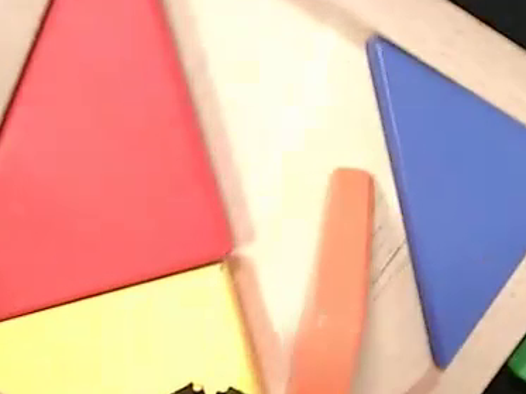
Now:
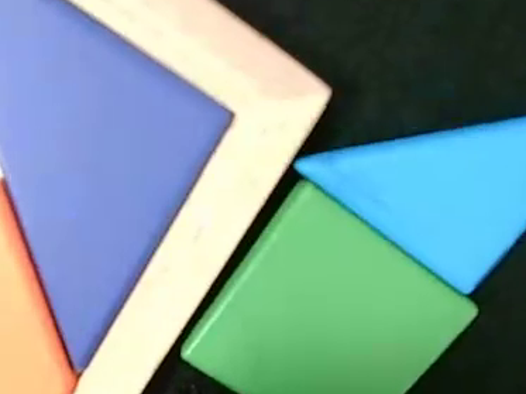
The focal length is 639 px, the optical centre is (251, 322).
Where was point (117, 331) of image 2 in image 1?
[471, 342]
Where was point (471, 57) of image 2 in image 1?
out of view
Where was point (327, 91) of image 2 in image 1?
out of view
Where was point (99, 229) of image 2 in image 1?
[468, 261]
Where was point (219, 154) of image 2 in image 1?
out of view
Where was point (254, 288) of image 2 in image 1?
out of view
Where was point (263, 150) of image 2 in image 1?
out of view
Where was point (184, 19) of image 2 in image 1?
out of view
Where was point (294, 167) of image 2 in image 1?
out of view
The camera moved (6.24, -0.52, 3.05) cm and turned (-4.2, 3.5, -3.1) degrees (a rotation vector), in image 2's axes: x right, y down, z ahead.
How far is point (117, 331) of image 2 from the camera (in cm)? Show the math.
Match in image 1: (471, 342)
Lens distortion: small
With the camera's turn undone = (471, 342) rotated by (4.2, -3.5, 3.1) degrees = (428, 306)
Parallax in x = 428 - 117 = 311 px
Pixels from centre = 428 - 251 = 177 px
Depth = (focal length · move right - pixels from centre · move ahead) / parallax = (639 · 6.24 - 177 · 3.05) / 311 = (3987.36 - 539.85) / 311 = 3447.51 / 311 = 11.1 cm
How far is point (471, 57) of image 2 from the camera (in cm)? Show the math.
Match in image 1: out of view, so can't triangulate
Depth ≈ 9.9 cm
